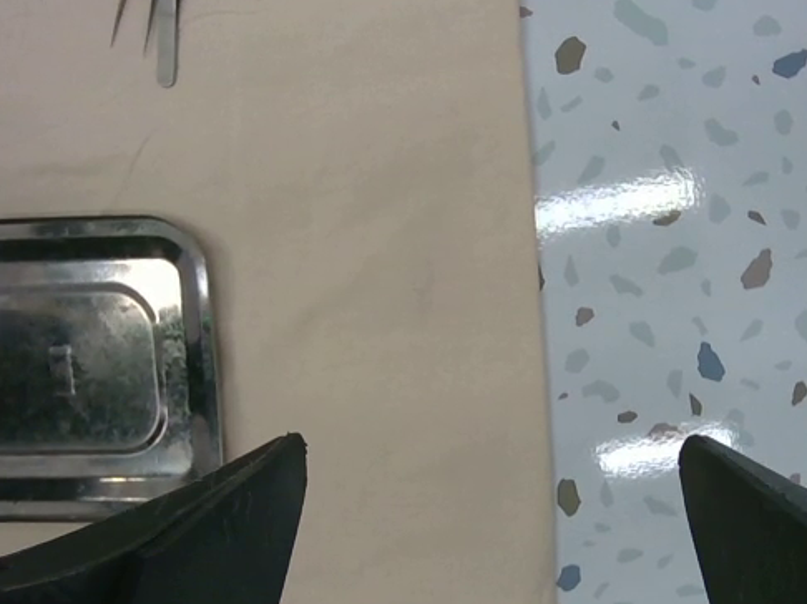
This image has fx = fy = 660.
Prompt: What advance is still needed to bring the fingertips level with the cloth seen at [336, 143] in inches?
Response: 8.9 in

Prompt: What's the along-axis gap between the gripper tips and the tray seen at [88, 380] in inches?
Response: 5.6 in

Prompt: What is the lateral distance, with direction, from the gripper tips to the cloth seen at [336, 143] in inches?
Response: left by 3.3 in

Prompt: The tray seen at [88, 380], left of the hand or right of it?
Response: left

